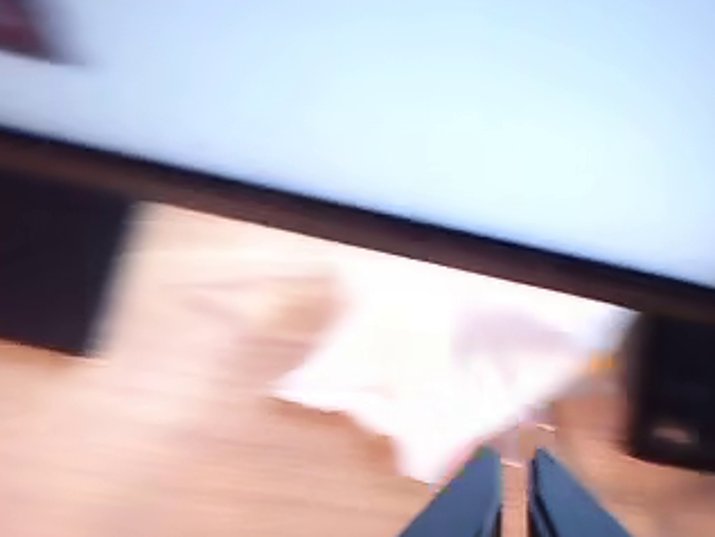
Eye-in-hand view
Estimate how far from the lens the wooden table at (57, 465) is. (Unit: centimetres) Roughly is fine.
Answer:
I'd estimate 37 centimetres.
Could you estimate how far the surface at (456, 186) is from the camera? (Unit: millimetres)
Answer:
It's 232 millimetres away.
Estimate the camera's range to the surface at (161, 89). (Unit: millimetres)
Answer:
Somewhere near 222 millimetres.
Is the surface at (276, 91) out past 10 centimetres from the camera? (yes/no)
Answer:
Yes.
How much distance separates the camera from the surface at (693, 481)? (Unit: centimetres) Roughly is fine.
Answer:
36 centimetres, roughly.
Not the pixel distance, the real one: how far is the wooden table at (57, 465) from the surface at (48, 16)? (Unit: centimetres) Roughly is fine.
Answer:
20 centimetres
